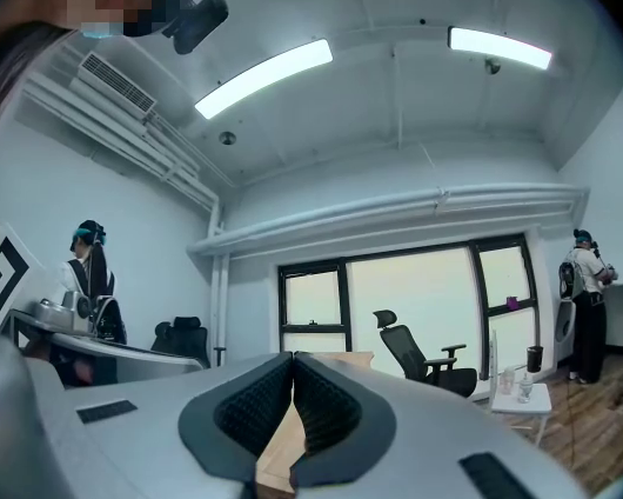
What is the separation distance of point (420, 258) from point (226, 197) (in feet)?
9.91

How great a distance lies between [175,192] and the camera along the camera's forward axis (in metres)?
2.00

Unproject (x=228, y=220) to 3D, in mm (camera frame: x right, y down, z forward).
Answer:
(-1276, -461, 2547)

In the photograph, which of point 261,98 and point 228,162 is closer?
point 261,98

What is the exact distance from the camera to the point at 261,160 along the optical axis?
2403 mm

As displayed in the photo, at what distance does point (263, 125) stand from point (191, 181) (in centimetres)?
113.8

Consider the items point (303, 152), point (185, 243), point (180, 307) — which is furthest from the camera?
point (303, 152)

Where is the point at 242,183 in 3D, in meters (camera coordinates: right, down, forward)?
(-1.071, -1.067, 2.590)

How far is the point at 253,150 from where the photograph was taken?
86.95 inches

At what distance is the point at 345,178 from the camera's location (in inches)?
84.63

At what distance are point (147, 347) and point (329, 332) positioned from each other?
2.15 meters

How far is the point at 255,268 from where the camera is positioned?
2315 mm

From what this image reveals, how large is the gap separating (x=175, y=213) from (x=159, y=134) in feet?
3.35

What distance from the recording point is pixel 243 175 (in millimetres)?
2625

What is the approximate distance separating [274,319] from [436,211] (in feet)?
7.25

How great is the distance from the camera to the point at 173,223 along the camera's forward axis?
75.76 inches

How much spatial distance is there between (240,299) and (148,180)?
1.99m

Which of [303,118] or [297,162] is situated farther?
[297,162]

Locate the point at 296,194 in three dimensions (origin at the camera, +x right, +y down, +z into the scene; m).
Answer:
(-0.188, -0.726, 2.288)

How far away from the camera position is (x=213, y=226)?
7.057ft

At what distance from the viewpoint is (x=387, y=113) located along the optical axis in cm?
182.0

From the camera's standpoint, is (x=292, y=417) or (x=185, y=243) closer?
(x=292, y=417)

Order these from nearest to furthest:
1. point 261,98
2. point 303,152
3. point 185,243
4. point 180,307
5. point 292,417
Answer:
point 292,417 < point 261,98 < point 180,307 < point 185,243 < point 303,152
